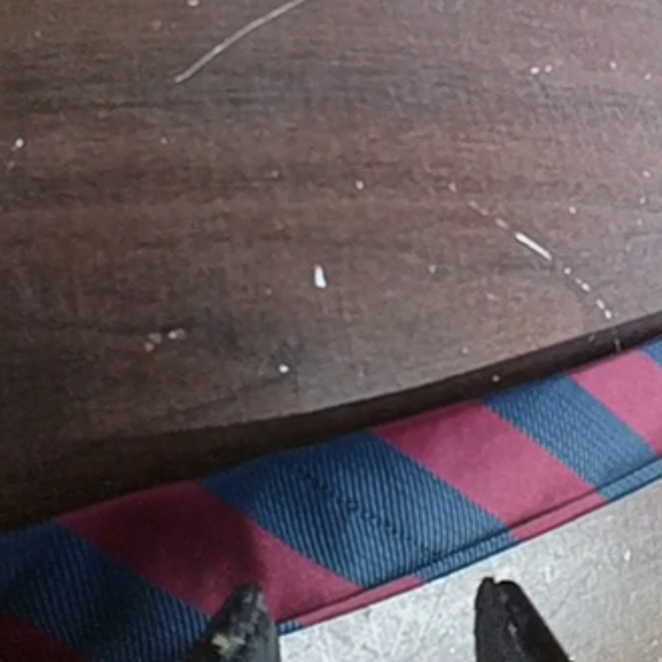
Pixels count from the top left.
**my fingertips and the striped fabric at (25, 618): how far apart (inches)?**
2.7

